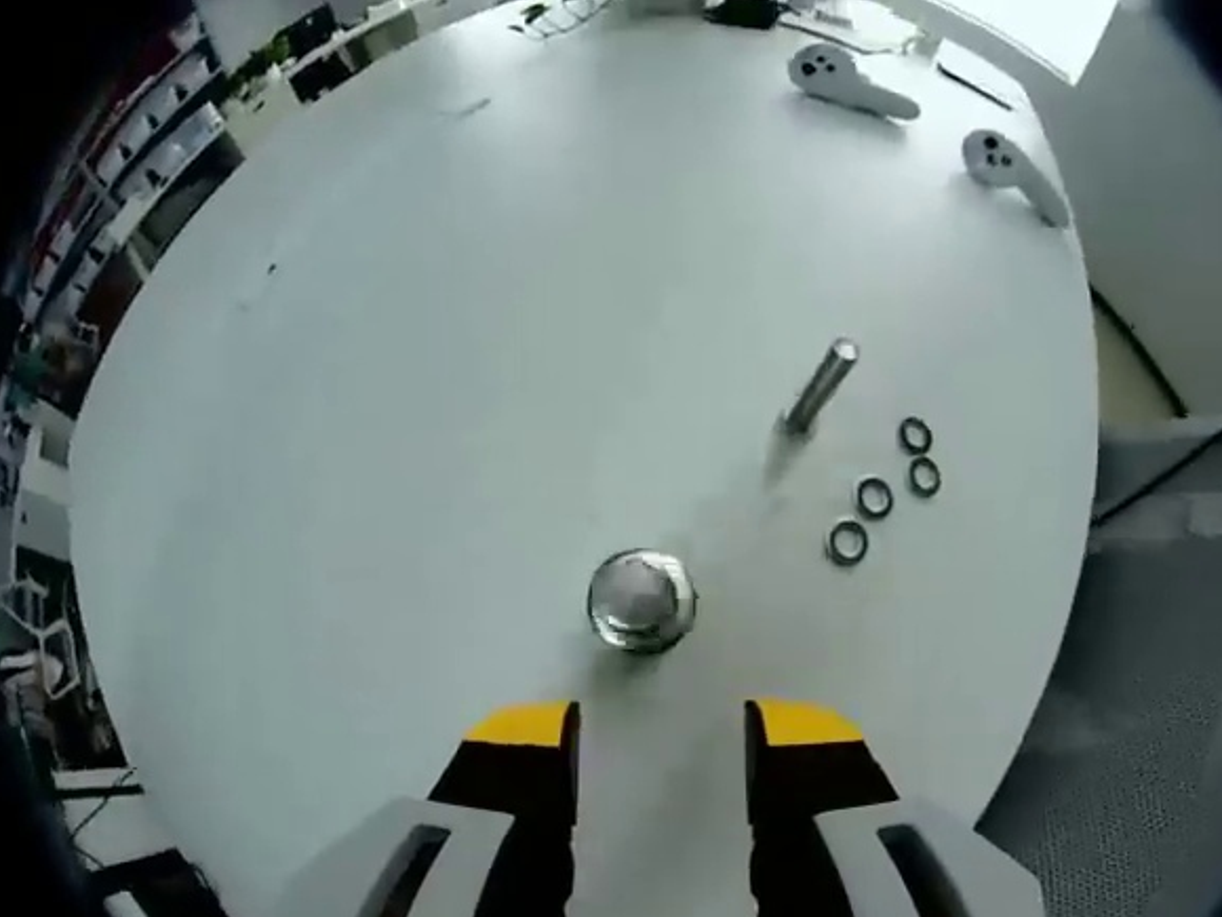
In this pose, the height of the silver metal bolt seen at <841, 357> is 61 millimetres.
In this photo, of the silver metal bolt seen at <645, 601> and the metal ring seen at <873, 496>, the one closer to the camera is the silver metal bolt.
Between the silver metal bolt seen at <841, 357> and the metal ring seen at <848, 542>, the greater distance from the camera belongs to the metal ring.
